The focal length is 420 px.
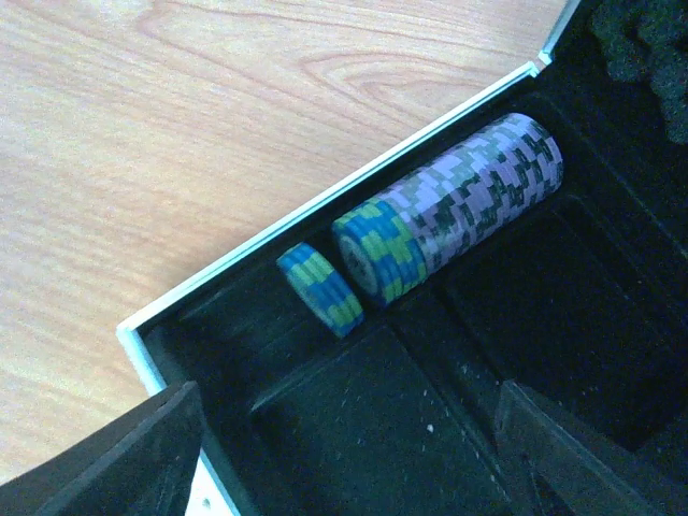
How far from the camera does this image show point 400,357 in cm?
17.0

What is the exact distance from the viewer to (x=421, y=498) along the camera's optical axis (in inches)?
6.34

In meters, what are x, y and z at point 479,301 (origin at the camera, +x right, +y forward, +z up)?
(0.056, 0.175, -0.018)

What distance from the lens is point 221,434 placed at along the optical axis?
0.502 ft

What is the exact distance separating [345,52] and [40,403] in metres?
0.219

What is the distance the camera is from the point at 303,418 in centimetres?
16.5

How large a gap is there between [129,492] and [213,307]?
4.23 inches

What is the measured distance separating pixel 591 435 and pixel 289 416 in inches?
4.76

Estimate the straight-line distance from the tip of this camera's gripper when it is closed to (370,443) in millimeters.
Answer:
80

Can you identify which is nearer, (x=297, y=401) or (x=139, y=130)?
(x=297, y=401)

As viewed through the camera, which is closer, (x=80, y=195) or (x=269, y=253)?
(x=269, y=253)

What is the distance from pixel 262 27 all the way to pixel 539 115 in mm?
149

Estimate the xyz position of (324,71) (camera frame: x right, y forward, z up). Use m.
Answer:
(-0.011, 0.218, 0.097)

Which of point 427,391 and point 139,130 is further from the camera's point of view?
point 139,130

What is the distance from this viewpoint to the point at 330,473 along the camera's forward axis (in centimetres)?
16.2

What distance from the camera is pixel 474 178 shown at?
0.161 metres

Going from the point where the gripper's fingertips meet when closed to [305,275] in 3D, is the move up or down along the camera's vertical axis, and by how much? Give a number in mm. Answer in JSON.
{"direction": "up", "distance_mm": 27}

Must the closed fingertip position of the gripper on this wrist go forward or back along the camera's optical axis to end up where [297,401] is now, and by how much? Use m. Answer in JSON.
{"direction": "forward", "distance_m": 0.071}

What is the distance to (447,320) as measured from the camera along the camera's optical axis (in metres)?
0.173

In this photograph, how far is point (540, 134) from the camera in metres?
0.165

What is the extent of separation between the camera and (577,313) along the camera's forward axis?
0.575 feet

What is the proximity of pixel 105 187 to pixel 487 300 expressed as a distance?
183mm

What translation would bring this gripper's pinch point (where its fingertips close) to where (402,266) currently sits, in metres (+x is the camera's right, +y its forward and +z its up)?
(0.020, 0.057, 0.031)

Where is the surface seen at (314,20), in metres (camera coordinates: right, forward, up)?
(-0.016, 0.226, 0.128)

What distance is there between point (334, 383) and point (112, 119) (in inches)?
6.65
